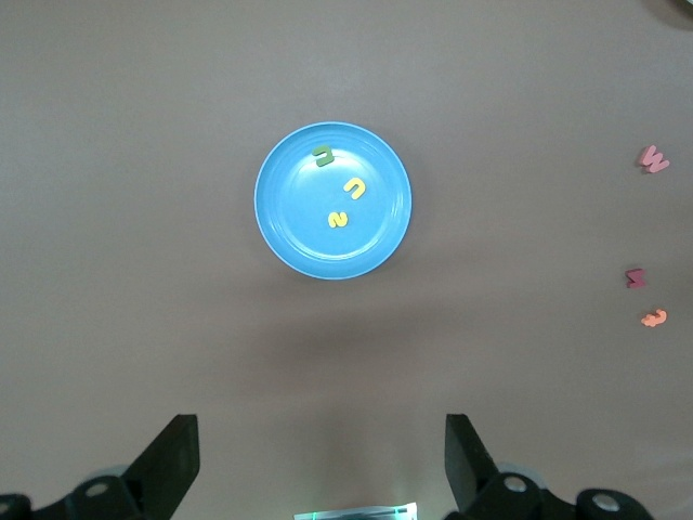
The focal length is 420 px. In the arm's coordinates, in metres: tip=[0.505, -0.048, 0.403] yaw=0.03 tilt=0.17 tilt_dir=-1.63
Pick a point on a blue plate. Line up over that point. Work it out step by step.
Blue plate: pixel (332, 230)
Going straight down, the gripper lands at: (346, 235)
Error right in the image: about -0.018 m
Error up in the image: about 0.008 m
Image right, in the arm's axes = (cos(yaw), sin(yaw)) = (cos(0.03), sin(0.03)) = (1.000, 0.030)
Image up, in the arm's axes = (-sin(yaw), cos(yaw)) = (-0.030, 1.000)
Move = error right * image right + error up * image up = -0.018 * (1.000, 0.030) + 0.008 * (-0.030, 1.000) = (-0.018, 0.007) m
New position = tip + move = (0.505, -0.048) + (-0.018, 0.007) = (0.487, -0.041) m
Distance to move = sqrt((-0.018)^2 + 0.007^2) = 0.019 m
Lined up to begin with (within 0.02 m)? 0.019 < 0.02, so yes
